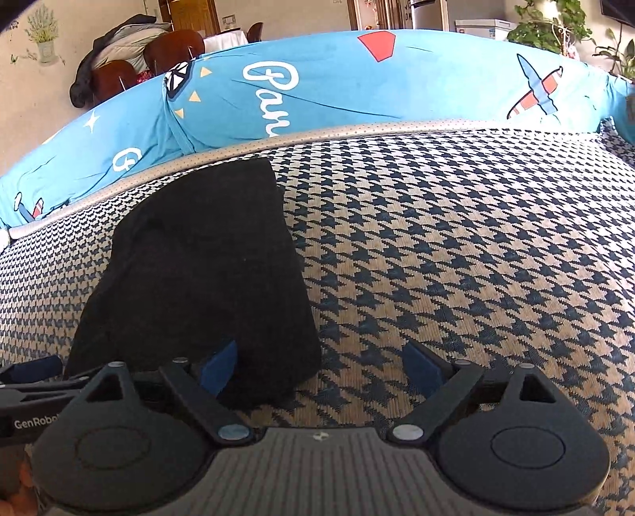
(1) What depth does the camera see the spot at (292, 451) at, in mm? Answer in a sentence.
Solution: Looking through the camera, the spot at (292, 451) is about 50mm away.
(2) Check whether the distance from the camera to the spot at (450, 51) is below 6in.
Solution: no
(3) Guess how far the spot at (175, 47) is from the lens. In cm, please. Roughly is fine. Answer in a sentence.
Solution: Looking through the camera, the spot at (175, 47) is about 108cm away.
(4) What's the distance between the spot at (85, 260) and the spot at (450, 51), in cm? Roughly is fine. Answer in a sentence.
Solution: A string stretched from the spot at (85, 260) to the spot at (450, 51) would measure 62cm.
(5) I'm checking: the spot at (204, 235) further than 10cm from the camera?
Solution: yes
